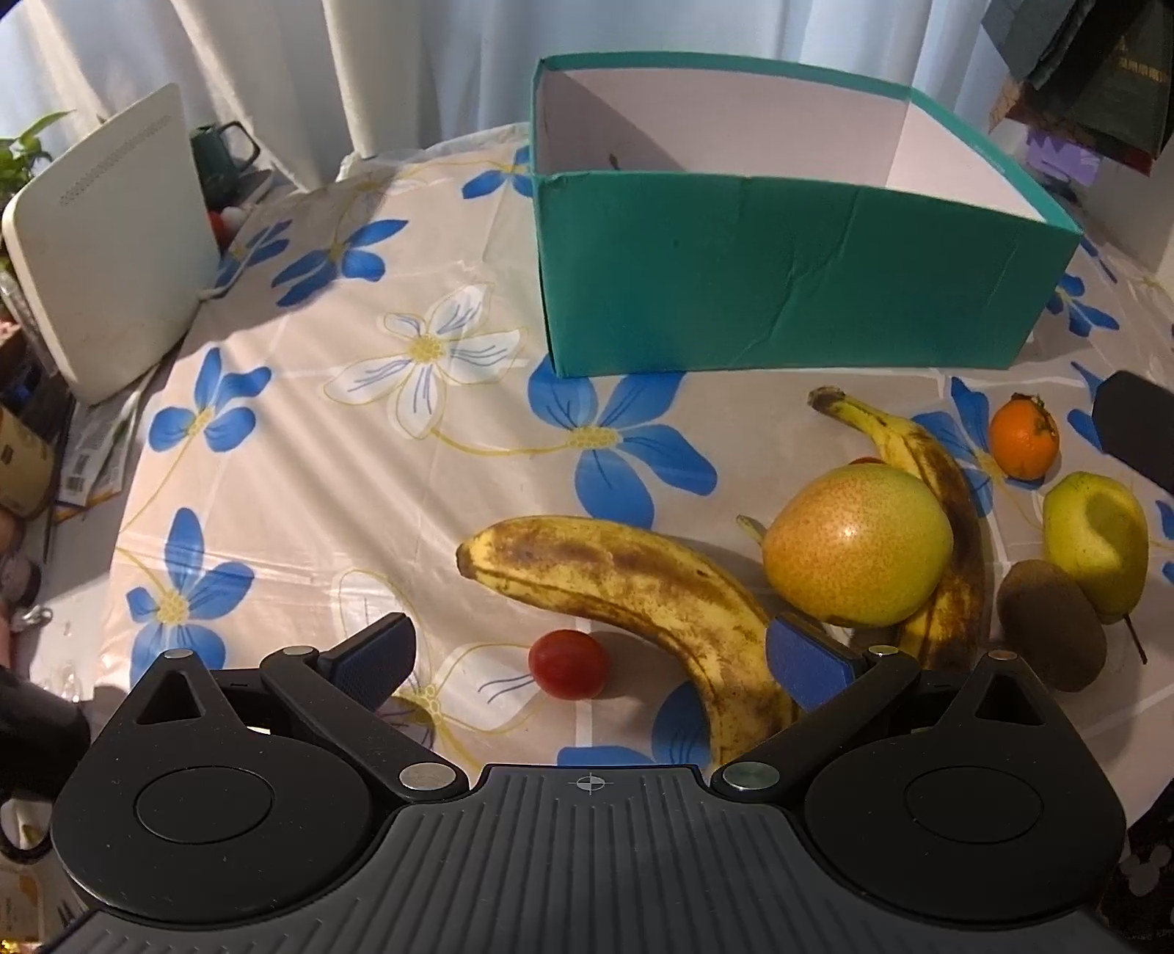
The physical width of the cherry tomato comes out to 0.029 meters.
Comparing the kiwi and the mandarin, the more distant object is the mandarin.
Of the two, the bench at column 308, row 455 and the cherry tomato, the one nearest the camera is the cherry tomato.
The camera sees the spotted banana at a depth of 0.178 meters.
